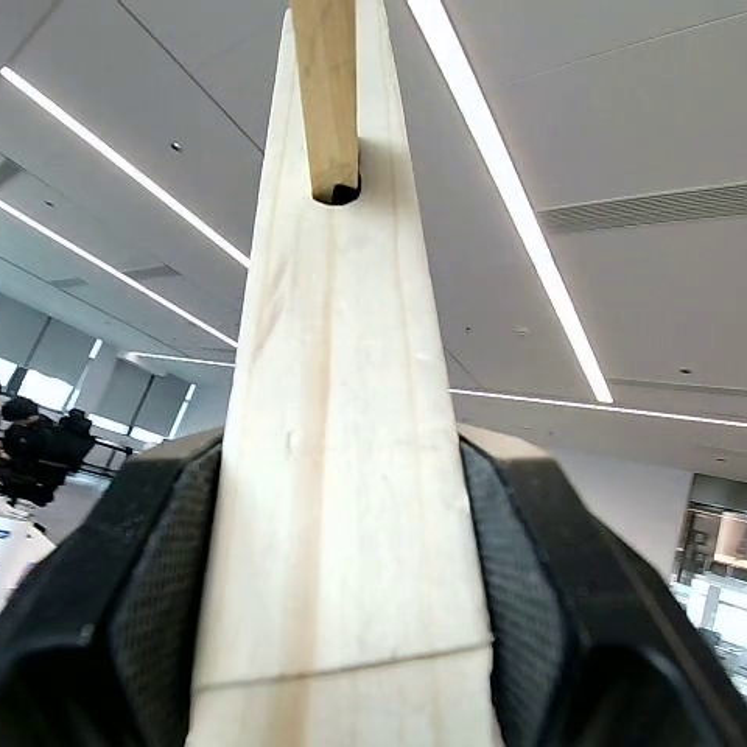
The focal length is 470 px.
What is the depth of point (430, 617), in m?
0.068
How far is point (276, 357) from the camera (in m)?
0.094
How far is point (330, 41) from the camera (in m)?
0.094
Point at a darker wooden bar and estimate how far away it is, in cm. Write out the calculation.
Pixel: (326, 94)
Edges: (302, 103), (356, 101)
Size in pixels = √((356 − 302)² + (103 − 101)²) = 54 px
Physical size ≈ 1.2 cm
Depth = focal length × physical size / size in pixels = 470 × 1.2 / 54 = 10.4 cm
